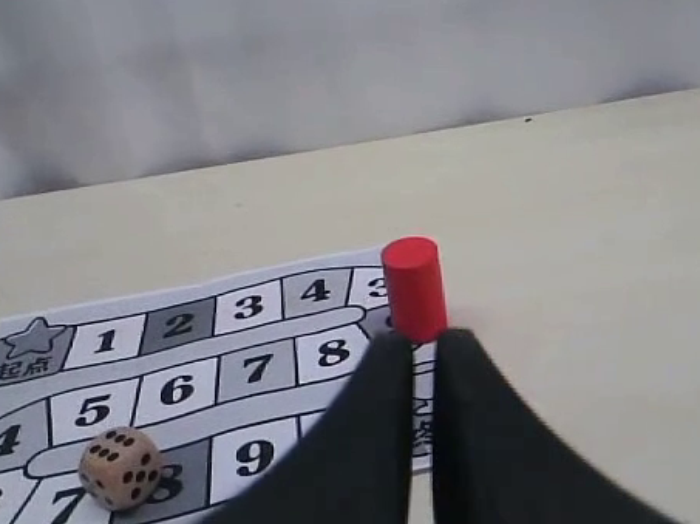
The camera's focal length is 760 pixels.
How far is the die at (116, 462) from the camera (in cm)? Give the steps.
Physical span ≈ 4.0 cm
Edge pixels: (92, 438), (150, 496)
Span in the image = √((150 − 92)² + (496 − 438)²) = 82 px
Distance = focal length × physical span ÷ span in the image = 760 × 4.0 ÷ 82 = 37.1 cm
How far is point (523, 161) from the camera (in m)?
0.649
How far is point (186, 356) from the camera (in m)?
0.470
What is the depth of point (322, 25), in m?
0.673
